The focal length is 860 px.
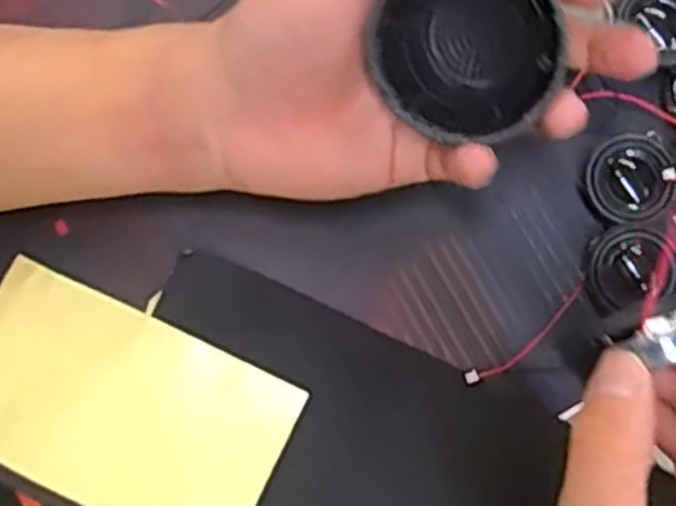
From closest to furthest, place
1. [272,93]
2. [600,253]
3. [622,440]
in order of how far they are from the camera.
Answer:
1. [622,440]
2. [272,93]
3. [600,253]

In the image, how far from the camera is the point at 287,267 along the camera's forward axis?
34.9 cm

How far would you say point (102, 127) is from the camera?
295 mm

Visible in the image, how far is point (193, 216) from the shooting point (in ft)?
1.16

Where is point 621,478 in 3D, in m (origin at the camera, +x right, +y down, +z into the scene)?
(0.078, 0.061, 0.237)

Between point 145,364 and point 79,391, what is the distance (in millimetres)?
26

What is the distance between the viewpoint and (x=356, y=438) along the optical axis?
1.134 feet

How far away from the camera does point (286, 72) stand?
27.3 centimetres

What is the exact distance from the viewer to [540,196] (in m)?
0.34

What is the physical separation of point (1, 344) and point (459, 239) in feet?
0.60

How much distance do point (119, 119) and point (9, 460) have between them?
13.9 cm

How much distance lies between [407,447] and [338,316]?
0.189ft

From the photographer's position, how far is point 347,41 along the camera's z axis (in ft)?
0.88

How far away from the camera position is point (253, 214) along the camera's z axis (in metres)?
0.35

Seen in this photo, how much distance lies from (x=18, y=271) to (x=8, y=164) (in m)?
0.06

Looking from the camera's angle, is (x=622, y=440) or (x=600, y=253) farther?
(x=600, y=253)

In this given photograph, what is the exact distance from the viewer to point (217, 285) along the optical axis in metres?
0.35

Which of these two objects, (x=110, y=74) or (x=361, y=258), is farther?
(x=361, y=258)

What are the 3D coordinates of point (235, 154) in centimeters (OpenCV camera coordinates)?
(-3.4, -3.4, 29.2)

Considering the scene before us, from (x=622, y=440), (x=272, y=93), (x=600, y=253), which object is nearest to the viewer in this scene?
(x=622, y=440)

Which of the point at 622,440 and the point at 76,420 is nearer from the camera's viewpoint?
the point at 622,440

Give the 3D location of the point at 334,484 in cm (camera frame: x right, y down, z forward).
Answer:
(-0.1, 8.9, 34.4)

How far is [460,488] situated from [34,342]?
175mm
